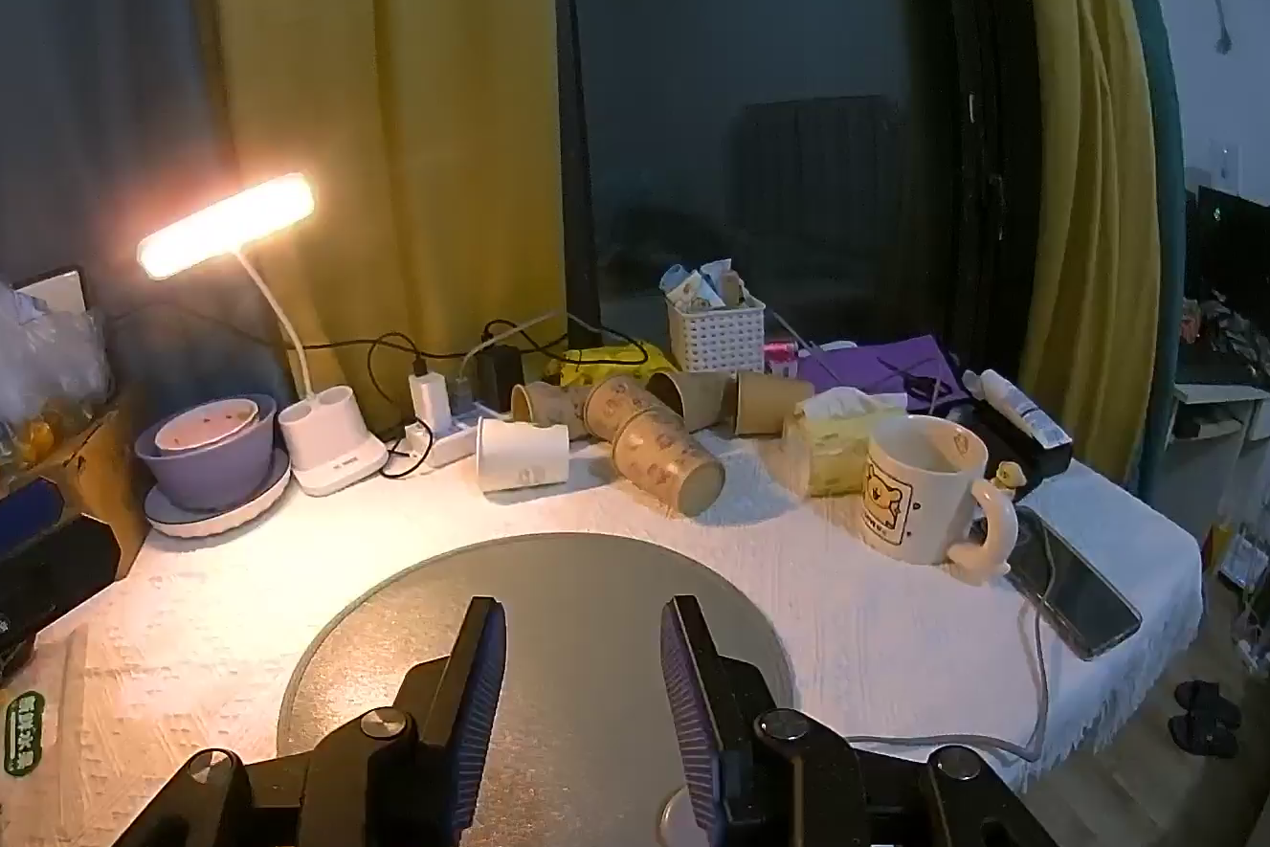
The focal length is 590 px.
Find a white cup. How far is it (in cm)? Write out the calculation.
Position in the image: (522, 455)
Endpoints: (476, 456), (569, 456)
Size in the image = 569 − 476 = 93 px
True size ≈ 8.4 cm
Depth = focal length × true size / size in the image = 590 × 8.4 / 93 = 53.3 cm
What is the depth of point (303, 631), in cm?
38.9
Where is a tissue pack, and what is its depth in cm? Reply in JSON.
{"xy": [838, 445], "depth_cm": 47.1}
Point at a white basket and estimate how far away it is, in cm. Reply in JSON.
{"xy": [716, 335], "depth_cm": 63.8}
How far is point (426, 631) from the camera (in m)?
0.386
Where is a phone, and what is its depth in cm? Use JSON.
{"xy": [1078, 593], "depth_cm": 31.2}
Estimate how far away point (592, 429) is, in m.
0.603
